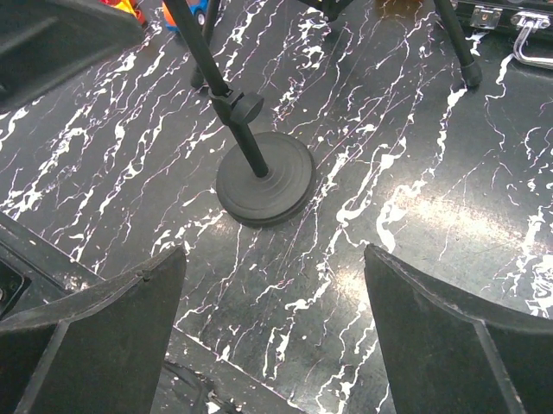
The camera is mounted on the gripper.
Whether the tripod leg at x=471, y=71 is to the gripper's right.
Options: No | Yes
Yes
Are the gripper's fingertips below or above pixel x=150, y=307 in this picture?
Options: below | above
above
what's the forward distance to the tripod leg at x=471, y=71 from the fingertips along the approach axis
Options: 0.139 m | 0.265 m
0.265 m
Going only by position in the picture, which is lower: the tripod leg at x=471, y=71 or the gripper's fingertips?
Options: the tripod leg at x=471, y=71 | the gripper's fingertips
the gripper's fingertips
